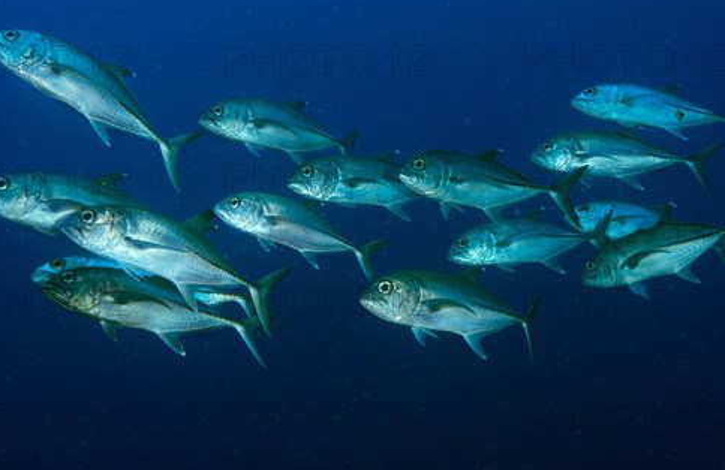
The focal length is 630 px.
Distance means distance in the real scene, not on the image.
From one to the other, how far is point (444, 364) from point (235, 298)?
9298 millimetres

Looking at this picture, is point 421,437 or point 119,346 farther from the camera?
point 119,346

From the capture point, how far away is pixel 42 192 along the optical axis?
4.18 meters

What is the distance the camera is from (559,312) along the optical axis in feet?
47.8

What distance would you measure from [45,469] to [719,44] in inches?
1796

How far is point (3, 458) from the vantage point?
13.2 meters

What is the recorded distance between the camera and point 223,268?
3828 millimetres

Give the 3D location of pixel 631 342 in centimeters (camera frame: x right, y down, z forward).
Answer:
(627, 249, 1476)

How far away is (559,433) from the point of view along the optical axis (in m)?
12.2

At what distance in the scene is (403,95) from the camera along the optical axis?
1538 inches

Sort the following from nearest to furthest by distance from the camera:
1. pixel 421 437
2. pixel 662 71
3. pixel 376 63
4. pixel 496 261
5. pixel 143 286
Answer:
pixel 143 286 < pixel 496 261 < pixel 421 437 < pixel 662 71 < pixel 376 63

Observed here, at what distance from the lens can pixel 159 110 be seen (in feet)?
145

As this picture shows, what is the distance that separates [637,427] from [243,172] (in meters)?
17.0

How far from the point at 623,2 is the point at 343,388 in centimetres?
4290

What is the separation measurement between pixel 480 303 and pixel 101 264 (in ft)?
9.24

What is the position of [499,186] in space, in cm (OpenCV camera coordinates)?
(104, -37, 476)

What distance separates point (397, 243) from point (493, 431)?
7126 mm

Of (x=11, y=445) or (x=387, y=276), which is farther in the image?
(x=11, y=445)

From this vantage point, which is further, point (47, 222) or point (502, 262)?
point (502, 262)

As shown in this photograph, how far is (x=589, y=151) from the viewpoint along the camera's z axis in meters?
5.33

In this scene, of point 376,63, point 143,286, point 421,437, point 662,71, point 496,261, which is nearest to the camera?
point 143,286

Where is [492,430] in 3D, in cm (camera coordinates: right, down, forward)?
(246, 370, 1211)

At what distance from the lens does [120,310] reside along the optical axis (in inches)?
148
